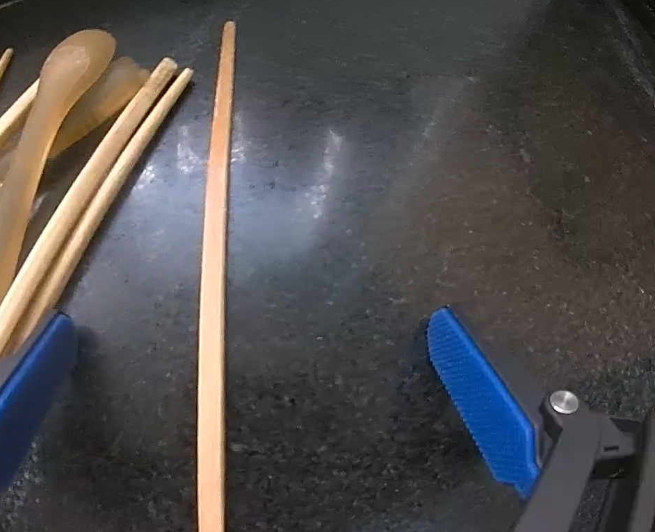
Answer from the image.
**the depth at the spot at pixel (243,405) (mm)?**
118 mm

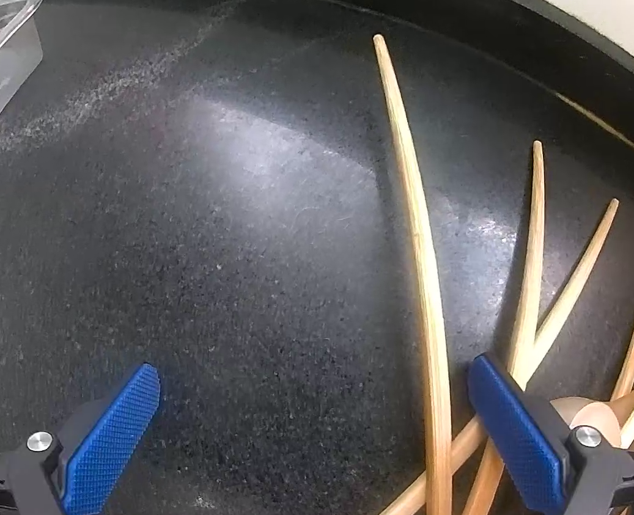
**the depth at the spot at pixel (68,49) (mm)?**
167 mm

